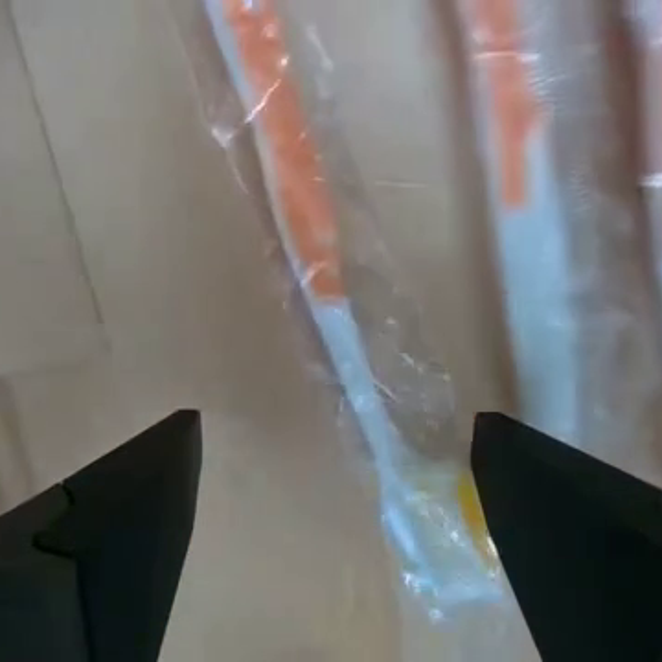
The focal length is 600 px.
Operator: side-to-side offset of the wrapped toothbrushes at (328,276) from fingertips
In m, please.
Robot: Just about 0.002 m left.
Operator: How far is the wrapped toothbrushes at (328,276) beyond where the jaws currently end, along the gripper axis, in m?
Robot: Still 0.010 m.
